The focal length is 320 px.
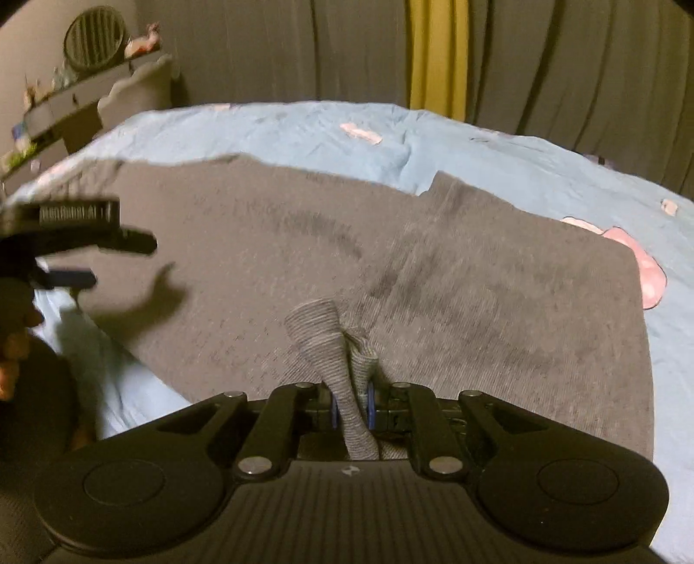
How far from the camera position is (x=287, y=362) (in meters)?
0.178

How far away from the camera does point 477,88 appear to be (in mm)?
937

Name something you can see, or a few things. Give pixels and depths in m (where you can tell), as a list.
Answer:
- round fan (96, 39)
- sheet (303, 129): 0.461 m
- pants (434, 277)

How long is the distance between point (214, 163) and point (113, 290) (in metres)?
0.192

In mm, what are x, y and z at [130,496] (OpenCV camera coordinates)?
(-39, 36, 39)

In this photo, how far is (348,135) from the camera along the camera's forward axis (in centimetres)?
42.9

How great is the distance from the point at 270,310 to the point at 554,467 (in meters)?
0.183

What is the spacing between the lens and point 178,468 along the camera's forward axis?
5.0cm

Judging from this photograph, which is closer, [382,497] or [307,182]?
[382,497]

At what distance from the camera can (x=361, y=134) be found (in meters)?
0.431

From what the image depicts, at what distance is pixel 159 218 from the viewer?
287 millimetres

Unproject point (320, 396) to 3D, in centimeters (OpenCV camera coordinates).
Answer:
(-0.9, 3.4, 10.0)

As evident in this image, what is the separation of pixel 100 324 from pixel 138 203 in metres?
0.177

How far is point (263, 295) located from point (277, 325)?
28 mm

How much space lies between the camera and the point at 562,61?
71.6cm

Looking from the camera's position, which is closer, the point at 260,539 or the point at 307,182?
the point at 260,539

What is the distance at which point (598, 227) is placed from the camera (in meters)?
0.272

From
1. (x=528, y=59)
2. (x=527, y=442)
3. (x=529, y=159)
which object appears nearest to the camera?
(x=527, y=442)
